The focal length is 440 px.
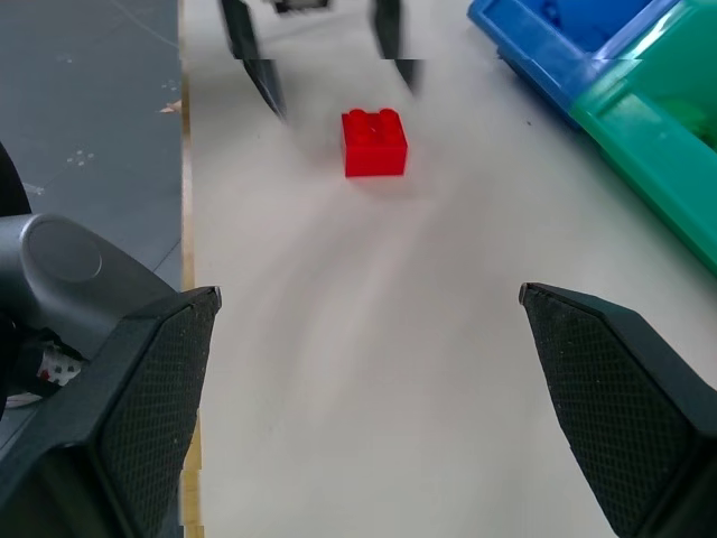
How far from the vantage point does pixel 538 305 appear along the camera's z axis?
9.6 cm

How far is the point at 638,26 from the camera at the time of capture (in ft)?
0.710

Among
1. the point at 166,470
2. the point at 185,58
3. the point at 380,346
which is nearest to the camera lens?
the point at 166,470

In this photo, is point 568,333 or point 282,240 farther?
point 282,240

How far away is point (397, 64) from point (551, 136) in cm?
10.1

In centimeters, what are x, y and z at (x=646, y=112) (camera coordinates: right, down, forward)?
(13.7, -7.2, 20.3)

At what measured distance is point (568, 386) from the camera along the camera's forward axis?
0.083 meters

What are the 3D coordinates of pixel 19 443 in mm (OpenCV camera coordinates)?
(-41, 21, 53)

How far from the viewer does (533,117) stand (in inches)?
10.67

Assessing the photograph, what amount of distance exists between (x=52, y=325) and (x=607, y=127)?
0.398 meters

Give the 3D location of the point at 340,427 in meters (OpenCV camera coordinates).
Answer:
(-0.004, 0.058, 0.160)

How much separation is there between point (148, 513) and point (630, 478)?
0.237ft

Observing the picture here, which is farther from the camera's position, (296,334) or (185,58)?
(185,58)

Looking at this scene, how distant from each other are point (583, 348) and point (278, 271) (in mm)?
142

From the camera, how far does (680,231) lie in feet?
0.675

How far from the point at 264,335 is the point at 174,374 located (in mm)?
103

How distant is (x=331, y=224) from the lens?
0.216m

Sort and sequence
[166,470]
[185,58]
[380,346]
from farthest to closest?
[185,58] > [380,346] > [166,470]

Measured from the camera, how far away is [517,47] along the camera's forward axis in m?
0.259

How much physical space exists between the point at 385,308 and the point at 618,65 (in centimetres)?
16.9

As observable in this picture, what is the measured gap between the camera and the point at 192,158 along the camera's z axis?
236mm

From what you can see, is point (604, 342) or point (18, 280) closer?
point (604, 342)

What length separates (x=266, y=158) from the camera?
24.0 centimetres
